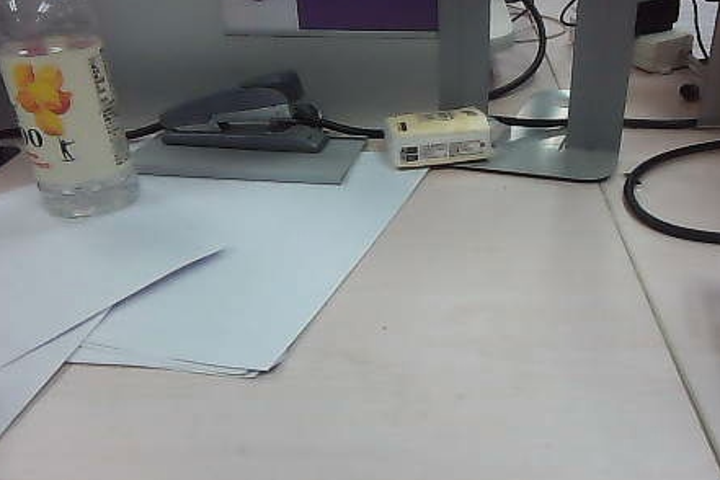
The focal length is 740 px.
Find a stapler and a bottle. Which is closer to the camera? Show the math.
Stapler: pixel (255, 116), depth ≈ 60.3 cm
Bottle: pixel (41, 23), depth ≈ 45.6 cm
Depths: 45.6 < 60.3
Answer: bottle
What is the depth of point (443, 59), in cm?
60.5
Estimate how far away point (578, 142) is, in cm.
60.6
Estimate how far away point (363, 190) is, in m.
0.55
